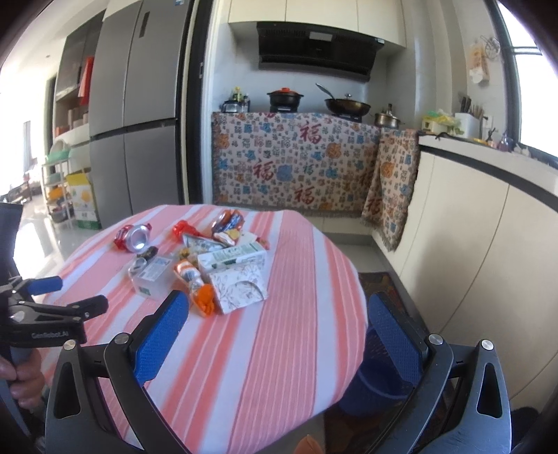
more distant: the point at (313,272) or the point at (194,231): point at (194,231)
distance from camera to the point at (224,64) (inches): 42.3
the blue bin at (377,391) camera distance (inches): 13.4
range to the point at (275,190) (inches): 48.1
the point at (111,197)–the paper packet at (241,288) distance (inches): 60.2
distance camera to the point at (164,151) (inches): 42.9
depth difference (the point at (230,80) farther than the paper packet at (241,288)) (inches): 37.7
